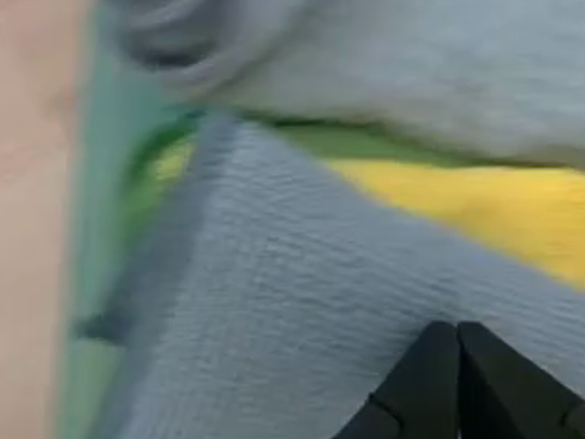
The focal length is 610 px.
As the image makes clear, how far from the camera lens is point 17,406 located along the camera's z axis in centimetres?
20.2

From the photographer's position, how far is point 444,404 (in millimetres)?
71

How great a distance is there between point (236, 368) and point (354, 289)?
28 mm

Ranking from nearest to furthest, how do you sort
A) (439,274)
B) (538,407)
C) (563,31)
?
(538,407) < (439,274) < (563,31)

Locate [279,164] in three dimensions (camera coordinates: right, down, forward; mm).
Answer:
(-2, -10, 121)

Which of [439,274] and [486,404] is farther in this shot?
[439,274]

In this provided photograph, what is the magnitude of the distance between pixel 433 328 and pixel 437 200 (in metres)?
0.044

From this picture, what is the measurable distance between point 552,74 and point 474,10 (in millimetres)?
25

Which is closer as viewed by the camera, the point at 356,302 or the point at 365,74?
the point at 356,302

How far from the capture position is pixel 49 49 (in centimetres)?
20.4

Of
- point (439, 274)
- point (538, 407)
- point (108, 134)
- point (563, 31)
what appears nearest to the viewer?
point (538, 407)

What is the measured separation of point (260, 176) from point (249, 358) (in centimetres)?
3.5

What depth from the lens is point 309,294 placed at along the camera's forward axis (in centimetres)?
11.8

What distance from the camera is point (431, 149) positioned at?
0.155m

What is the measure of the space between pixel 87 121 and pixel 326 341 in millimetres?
121

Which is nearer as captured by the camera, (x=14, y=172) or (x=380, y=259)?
(x=380, y=259)

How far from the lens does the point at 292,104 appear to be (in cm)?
14.9

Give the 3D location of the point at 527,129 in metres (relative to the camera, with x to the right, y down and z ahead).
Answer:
(0.059, -0.023, 0.146)

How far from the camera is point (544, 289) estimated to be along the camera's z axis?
0.116 meters

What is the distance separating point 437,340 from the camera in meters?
0.093

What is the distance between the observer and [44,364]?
0.202 m

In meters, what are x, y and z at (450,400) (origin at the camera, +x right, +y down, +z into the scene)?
(0.019, 0.022, 0.072)

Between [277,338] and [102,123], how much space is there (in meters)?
0.112
